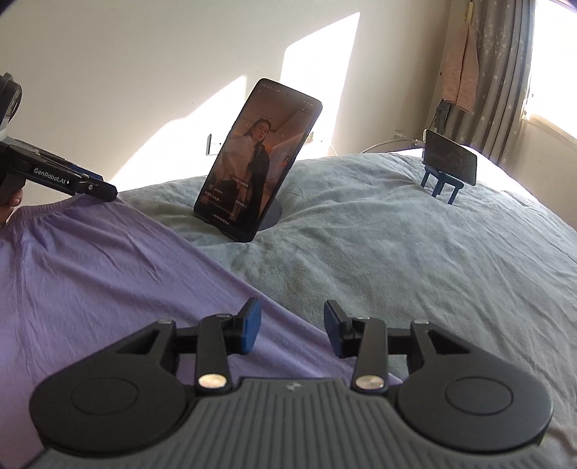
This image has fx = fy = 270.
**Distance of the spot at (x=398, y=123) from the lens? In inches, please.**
About 68.6 inches.

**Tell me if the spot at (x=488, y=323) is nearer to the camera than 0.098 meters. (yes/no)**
No

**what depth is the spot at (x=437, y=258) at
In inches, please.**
I'd say 11.7 inches.

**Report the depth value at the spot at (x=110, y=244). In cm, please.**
I'd say 20.6 centimeters.

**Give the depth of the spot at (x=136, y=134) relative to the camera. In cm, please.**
Maybe 73.2 centimeters.

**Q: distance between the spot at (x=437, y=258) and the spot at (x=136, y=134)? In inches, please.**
Just about 35.4 inches.

